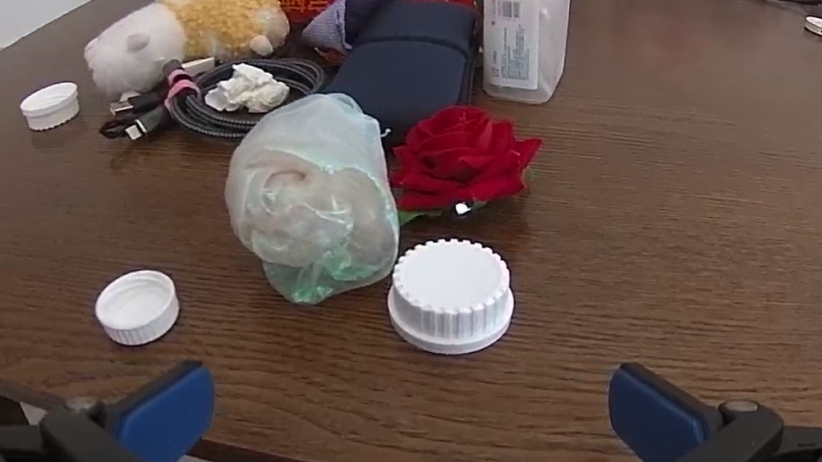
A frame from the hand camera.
### If the camera were focused on the plush sheep, would switching to the ribbed white lid mean focusing farther away?
no

### Splitting the photo down the middle, which half would be safe to throw away if the plush sheep is needed, left or right?
right

### Going to the ribbed white lid after the plush sheep, would the gripper head right or left?
right

### A rope from the camera is just long enough to reach the plush sheep. Would it reach the ribbed white lid too?
yes

